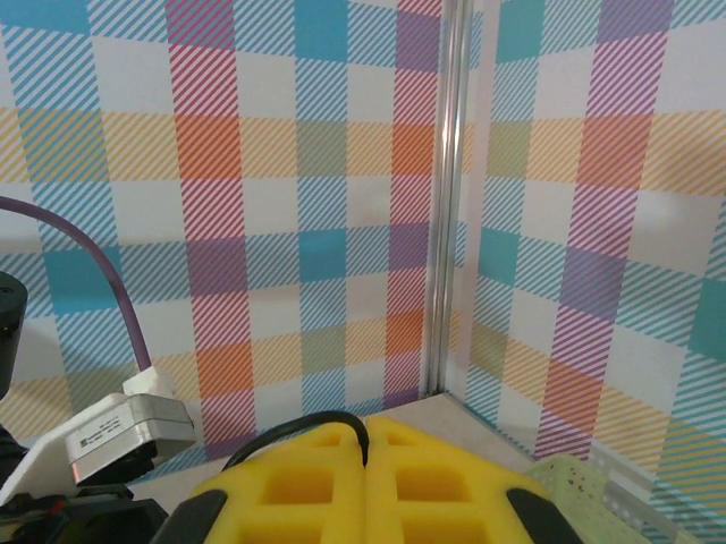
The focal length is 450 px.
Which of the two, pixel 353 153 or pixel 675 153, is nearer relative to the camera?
pixel 675 153

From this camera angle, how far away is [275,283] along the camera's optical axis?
0.723 meters

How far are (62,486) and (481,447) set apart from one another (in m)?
0.644

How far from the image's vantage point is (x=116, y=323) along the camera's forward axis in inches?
24.57

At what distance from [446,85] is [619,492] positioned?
25.79 inches

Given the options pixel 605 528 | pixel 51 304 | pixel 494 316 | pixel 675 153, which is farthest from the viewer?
pixel 494 316

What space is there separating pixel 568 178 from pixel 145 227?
23.25 inches

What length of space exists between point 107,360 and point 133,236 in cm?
18.5

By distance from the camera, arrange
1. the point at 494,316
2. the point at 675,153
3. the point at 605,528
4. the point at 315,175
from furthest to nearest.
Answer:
the point at 494,316, the point at 315,175, the point at 605,528, the point at 675,153

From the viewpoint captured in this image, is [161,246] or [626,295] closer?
[626,295]

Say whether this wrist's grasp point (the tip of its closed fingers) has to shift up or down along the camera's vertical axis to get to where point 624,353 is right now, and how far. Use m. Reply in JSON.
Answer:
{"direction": "down", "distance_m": 0.068}

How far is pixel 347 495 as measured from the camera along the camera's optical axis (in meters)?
0.061

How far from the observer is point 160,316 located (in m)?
0.651

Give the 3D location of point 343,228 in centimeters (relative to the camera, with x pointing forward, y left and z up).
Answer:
(75.7, 2.5, 7.7)

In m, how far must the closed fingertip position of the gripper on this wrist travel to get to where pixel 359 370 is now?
0.774

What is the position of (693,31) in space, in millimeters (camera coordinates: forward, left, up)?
(470, -356, 257)

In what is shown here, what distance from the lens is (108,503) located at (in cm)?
23.4

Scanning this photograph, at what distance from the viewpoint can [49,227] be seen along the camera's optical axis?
55.9 cm

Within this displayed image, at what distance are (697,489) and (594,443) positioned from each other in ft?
0.414

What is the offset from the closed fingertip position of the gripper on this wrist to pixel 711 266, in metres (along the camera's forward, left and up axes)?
(0.385, -0.382, 0.042)

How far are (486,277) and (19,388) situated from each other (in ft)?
2.363

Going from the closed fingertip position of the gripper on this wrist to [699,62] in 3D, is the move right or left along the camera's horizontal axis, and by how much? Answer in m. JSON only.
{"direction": "right", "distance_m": 0.360}

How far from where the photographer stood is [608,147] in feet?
1.849

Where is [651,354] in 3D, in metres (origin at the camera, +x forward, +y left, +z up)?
(0.545, -0.363, -0.099)

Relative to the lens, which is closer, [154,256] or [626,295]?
[626,295]

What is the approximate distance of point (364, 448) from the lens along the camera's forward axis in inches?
3.01

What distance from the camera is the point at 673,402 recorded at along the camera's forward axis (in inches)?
20.77
